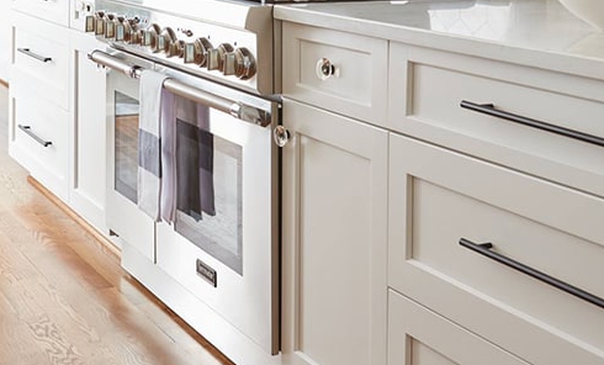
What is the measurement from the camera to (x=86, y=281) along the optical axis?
3.34 metres

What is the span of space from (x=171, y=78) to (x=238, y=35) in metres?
0.44

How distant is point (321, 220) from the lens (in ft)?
7.18

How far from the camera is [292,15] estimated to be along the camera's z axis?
7.15 ft

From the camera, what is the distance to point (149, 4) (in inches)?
112

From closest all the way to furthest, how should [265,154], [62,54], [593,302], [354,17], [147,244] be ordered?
[593,302] < [354,17] < [265,154] < [147,244] < [62,54]

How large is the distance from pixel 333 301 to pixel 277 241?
236mm

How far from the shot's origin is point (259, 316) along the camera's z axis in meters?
2.44

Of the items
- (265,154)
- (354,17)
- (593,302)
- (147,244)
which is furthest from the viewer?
(147,244)

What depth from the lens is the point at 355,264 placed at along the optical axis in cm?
208

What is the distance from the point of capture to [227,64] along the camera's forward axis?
93.8 inches

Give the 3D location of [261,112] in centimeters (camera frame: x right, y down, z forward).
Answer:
(-9, -15, 233)

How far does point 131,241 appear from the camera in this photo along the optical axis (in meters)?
3.25

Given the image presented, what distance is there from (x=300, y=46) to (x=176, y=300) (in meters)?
1.05

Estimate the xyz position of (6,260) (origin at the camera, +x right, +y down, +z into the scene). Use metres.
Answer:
(-0.97, 0.26, 3.53)

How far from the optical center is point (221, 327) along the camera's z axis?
272cm

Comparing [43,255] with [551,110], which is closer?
[551,110]

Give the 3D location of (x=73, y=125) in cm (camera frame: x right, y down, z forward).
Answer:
(-81, -20, 384)

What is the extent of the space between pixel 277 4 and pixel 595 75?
977 millimetres

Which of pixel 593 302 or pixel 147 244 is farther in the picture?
pixel 147 244

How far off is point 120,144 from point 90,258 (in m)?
0.49

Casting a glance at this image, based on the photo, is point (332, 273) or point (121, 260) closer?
point (332, 273)

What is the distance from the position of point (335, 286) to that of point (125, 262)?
1.40 metres
